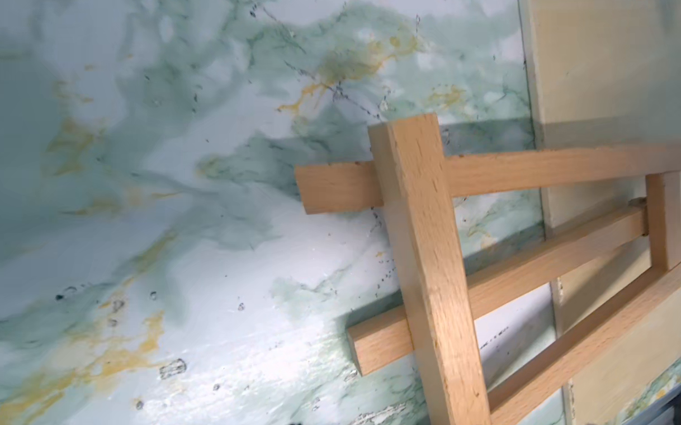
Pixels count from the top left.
Operator: Let me know the depth of the spot at (x=478, y=15).
Robot: 200 mm
Operator: What's the camera depth reading for the spot at (x=317, y=271)?
Robot: 182 mm
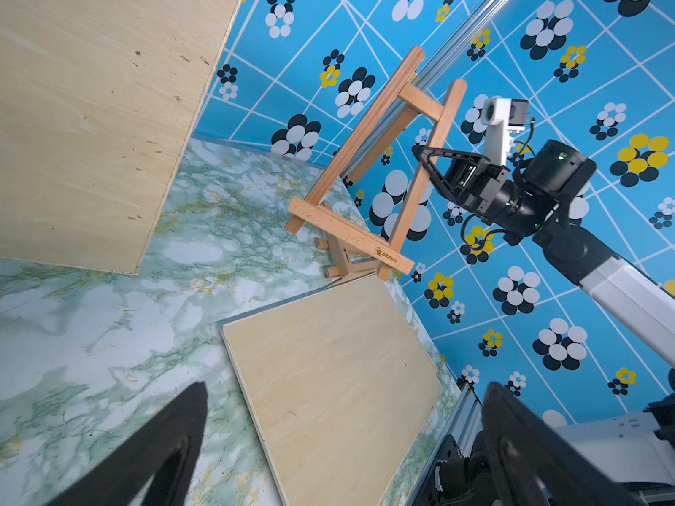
Operator: Let me know the depth of the spot at (x=144, y=63).
Robot: 228 mm
Operator: What's the camera depth reading for the spot at (x=160, y=232)?
Robot: 420 mm
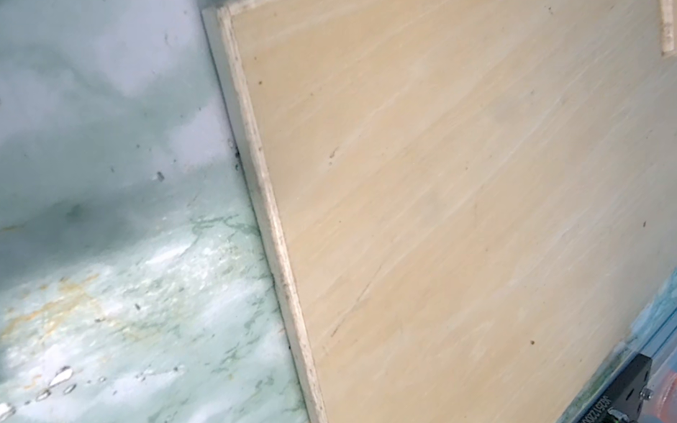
Operator: Let me know the depth of the spot at (x=126, y=254).
Robot: 111 mm
Operator: What's the camera depth reading for the spot at (x=672, y=228)?
Robot: 441 mm
